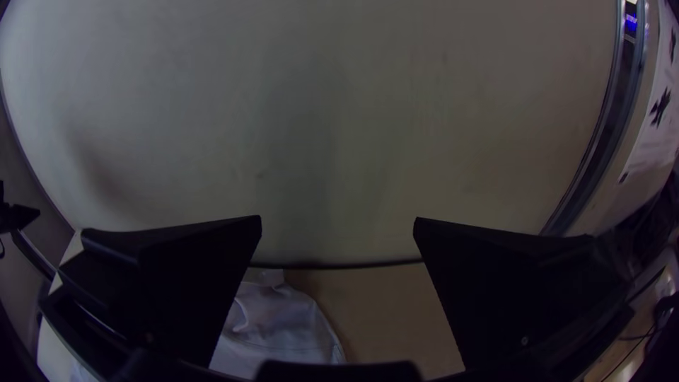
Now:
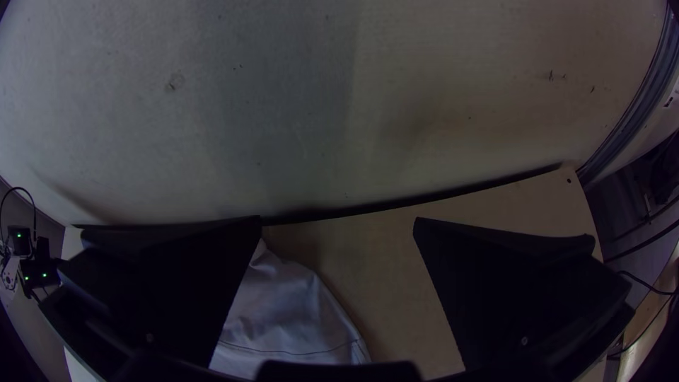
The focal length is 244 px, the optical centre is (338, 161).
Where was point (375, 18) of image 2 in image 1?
[368, 169]
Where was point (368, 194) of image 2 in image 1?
[355, 256]
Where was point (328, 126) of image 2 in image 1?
[339, 213]
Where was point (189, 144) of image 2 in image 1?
[256, 208]
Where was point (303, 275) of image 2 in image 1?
[306, 300]
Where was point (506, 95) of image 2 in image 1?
[437, 203]
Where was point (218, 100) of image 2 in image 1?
[286, 191]
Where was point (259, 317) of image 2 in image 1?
[271, 324]
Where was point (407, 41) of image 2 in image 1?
[381, 179]
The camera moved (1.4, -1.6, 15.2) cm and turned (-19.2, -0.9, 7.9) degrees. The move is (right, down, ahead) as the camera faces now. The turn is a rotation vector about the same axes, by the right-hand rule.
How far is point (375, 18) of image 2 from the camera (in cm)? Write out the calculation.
In image 1: (368, 169)
Lens distortion: too large to triangulate
Estimated depth ≈ 9.8 cm
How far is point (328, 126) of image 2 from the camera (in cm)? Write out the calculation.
In image 1: (339, 213)
Lens distortion: small
With the camera's turn undone = (339, 213) rotated by (19.2, 0.9, -7.9) degrees = (344, 130)
Disparity in x = 344 - 328 = 16 px
Pixels from centre = 344 - 338 = 6 px
Depth = (focal length × move right - pixels from centre × move ahead) / disparity = (244 × 1.4 - 6 × 15.2) / 16 = (341.6 - 91.2) / 16 = 250.4 / 16 = 15.7 cm
